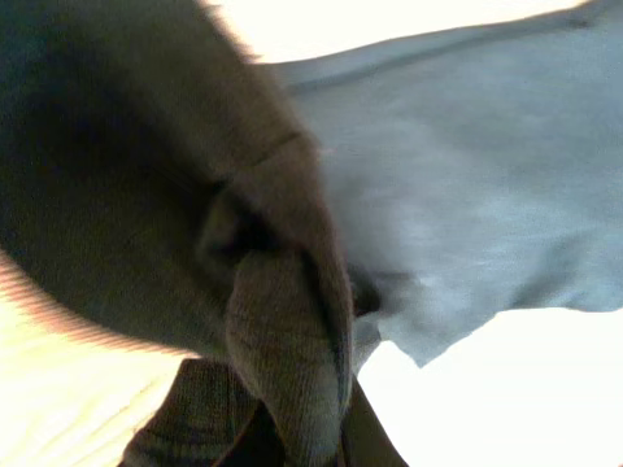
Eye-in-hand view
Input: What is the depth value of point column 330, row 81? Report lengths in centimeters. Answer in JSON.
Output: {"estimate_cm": 17.2}
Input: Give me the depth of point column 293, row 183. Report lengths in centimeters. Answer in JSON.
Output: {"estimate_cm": 17.5}
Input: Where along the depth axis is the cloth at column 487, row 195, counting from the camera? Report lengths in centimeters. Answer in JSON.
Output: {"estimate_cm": 19.4}
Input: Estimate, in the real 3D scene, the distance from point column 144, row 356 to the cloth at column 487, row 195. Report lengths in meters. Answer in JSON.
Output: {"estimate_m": 0.186}
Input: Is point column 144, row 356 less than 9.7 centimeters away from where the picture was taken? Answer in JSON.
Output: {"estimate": false}
